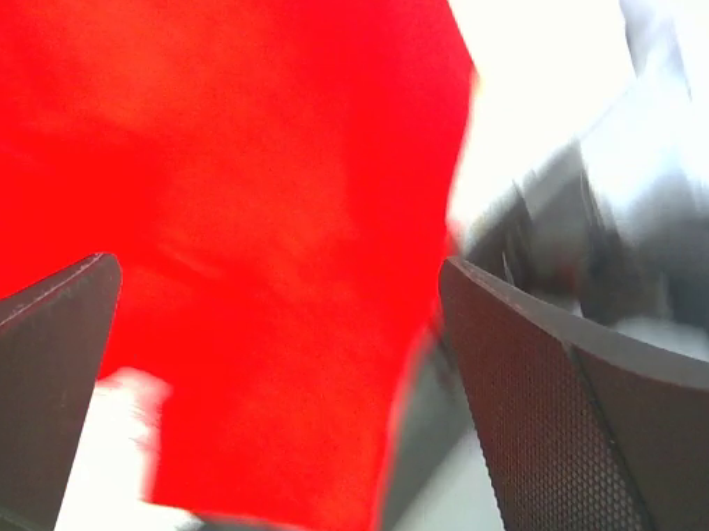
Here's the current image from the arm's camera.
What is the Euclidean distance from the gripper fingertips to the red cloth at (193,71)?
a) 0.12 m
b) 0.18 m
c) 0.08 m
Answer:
b
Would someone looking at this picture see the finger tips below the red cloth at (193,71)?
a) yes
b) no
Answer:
a
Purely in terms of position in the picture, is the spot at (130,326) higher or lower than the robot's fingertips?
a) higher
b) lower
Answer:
b
